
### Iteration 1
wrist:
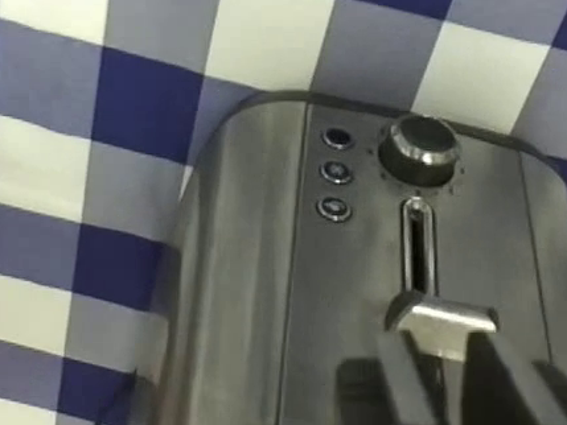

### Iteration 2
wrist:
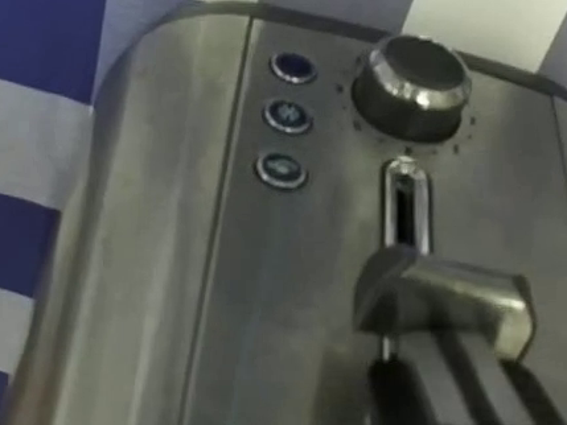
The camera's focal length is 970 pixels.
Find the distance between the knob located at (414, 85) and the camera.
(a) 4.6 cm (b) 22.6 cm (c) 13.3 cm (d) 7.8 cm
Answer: b
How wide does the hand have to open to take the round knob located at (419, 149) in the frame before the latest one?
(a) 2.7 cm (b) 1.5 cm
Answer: a
